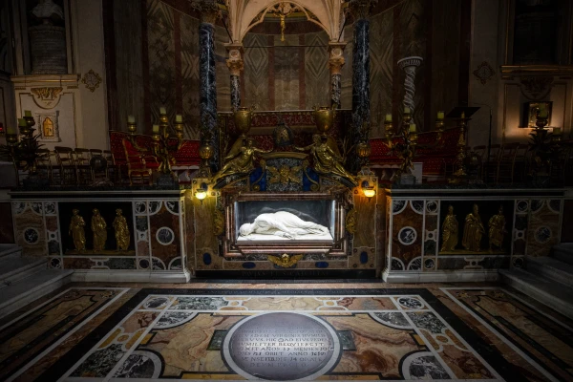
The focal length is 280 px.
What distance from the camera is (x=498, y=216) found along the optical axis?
13.4ft

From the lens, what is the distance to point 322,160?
422 centimetres

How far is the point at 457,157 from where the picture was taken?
4.46m

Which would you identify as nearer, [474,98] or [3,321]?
[3,321]

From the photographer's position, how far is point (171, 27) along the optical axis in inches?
411

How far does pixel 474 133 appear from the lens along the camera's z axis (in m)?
8.43

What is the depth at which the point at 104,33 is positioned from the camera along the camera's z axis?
8406mm

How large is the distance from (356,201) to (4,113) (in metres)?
11.4

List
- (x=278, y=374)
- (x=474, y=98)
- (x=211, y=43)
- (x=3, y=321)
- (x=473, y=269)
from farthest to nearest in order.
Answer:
(x=474, y=98)
(x=211, y=43)
(x=473, y=269)
(x=3, y=321)
(x=278, y=374)

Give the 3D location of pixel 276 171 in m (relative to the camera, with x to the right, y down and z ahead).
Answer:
(-0.15, -0.30, 4.28)

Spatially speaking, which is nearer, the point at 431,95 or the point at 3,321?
the point at 3,321

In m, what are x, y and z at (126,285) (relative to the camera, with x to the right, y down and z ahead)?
(-2.38, 1.40, 4.13)

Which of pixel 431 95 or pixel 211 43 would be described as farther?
pixel 431 95

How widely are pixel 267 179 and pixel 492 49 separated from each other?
8.51 m

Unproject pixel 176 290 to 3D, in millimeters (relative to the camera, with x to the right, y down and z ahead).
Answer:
(-1572, 1422, 3957)

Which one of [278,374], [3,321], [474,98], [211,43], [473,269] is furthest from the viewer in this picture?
[474,98]

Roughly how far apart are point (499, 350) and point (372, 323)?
1.16 meters

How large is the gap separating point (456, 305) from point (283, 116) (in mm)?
5800

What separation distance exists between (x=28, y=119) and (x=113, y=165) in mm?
3951

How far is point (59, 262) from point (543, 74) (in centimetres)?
1287

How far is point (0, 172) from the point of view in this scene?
23.2 feet

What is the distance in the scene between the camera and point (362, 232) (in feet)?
14.1

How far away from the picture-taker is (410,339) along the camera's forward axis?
2.82m
